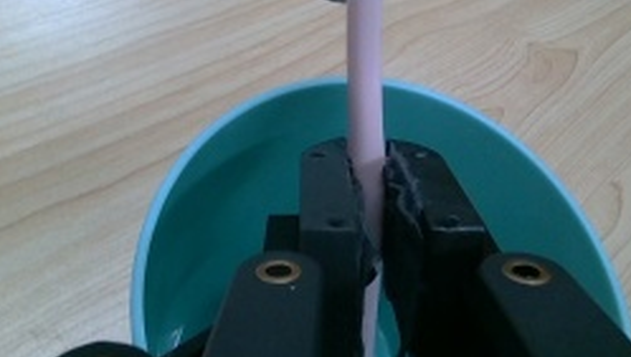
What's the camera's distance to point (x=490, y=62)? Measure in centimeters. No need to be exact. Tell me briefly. In camera coordinates, point (x=490, y=62) has a depth of 27 centimeters.
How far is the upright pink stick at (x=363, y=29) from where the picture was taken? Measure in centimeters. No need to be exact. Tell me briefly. The upright pink stick at (x=363, y=29) appears at a camera distance of 9 centimeters.
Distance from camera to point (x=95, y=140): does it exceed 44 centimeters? No
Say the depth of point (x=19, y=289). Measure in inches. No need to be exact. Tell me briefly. Along the camera's viewing axis, point (x=19, y=289) is 7 inches out.
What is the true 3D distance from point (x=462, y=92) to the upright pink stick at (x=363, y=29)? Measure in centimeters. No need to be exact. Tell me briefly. The estimated distance from the upright pink stick at (x=363, y=29) to point (x=462, y=92) is 18 centimeters.
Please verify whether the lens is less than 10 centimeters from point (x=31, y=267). No
